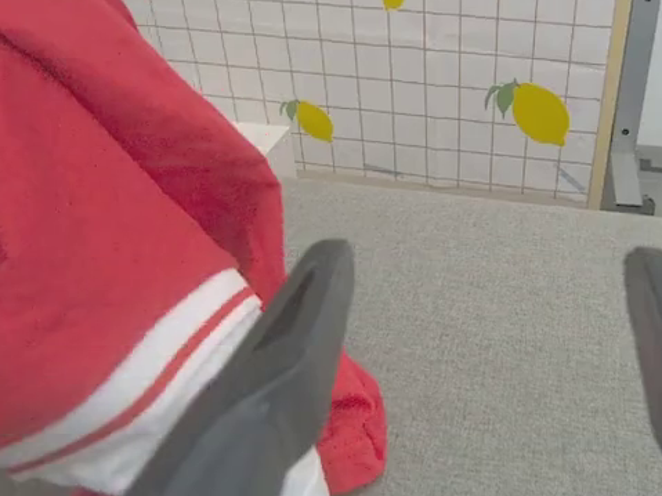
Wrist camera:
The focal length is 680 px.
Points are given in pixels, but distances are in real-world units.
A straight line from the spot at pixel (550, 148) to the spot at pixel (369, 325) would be 26.4 inches long.
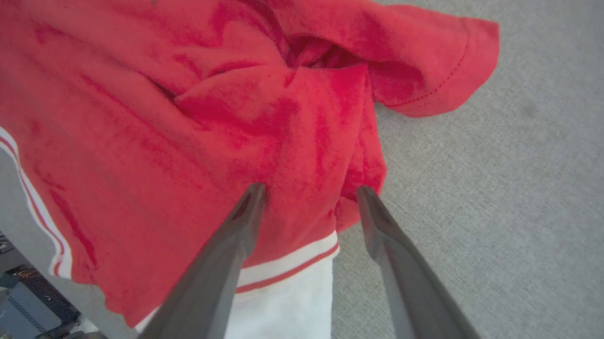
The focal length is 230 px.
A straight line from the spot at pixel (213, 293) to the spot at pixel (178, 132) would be 3.5 inches long.
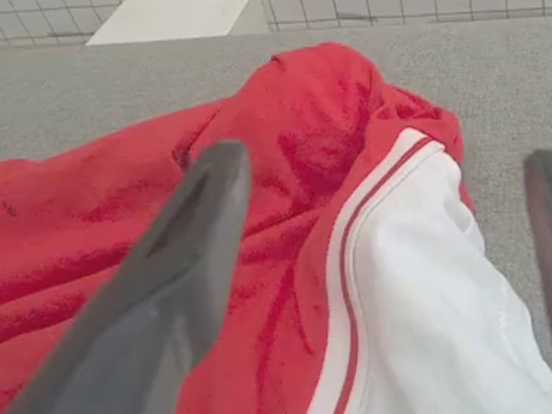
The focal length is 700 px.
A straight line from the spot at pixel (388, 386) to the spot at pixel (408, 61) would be 8.7 inches long.
